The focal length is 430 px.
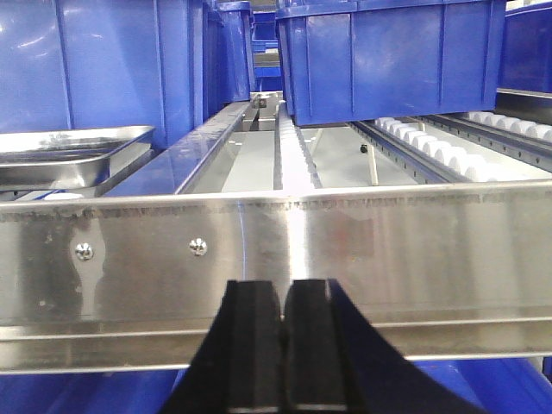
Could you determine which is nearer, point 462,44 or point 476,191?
point 476,191

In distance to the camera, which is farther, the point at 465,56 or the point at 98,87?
the point at 465,56

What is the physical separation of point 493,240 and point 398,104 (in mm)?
502

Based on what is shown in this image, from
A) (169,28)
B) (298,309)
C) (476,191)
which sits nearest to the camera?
(298,309)

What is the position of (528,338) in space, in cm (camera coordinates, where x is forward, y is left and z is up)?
(23.7, -13.9, -8.0)

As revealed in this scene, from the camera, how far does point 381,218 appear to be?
214mm

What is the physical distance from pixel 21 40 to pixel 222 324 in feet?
1.577

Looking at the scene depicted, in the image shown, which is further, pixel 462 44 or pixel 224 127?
pixel 462 44

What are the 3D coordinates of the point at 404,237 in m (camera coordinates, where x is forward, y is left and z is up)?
(0.216, -0.065, -0.022)

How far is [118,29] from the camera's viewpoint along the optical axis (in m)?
0.457

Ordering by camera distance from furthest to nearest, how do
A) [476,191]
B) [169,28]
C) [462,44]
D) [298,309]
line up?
[462,44], [169,28], [476,191], [298,309]

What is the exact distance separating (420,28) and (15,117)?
55.0cm

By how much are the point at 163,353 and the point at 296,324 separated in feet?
0.563

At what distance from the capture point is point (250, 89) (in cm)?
97.7

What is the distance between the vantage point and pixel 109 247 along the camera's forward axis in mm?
216

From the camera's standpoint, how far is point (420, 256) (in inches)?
8.58

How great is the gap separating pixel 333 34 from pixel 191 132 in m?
0.303

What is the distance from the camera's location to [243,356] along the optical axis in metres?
0.084

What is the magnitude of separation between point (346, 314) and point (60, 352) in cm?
20.4

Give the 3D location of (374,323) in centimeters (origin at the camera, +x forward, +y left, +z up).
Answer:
(23.0, -5.3, -7.0)

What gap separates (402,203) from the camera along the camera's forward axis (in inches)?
8.30

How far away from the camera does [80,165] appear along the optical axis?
299 mm

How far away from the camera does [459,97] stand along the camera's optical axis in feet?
2.214
